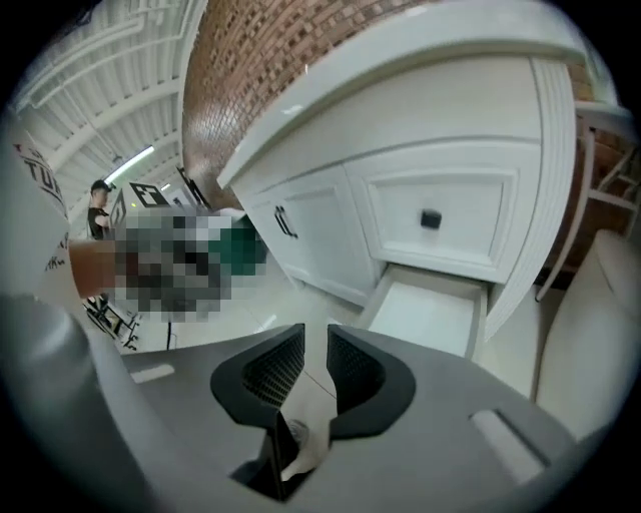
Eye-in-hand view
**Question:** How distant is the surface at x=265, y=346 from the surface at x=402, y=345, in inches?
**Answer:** I'd say 3.0 in.

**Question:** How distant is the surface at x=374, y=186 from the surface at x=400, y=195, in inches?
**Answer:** I'd say 1.9 in.

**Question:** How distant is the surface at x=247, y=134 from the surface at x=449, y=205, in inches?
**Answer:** I'd say 16.7 in.

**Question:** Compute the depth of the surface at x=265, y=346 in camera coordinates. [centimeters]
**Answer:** Around 7.3 cm.

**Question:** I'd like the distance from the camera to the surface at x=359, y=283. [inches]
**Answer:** I'd say 18.7 in.

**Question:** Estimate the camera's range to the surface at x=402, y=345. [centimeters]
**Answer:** Maybe 7.0 cm.

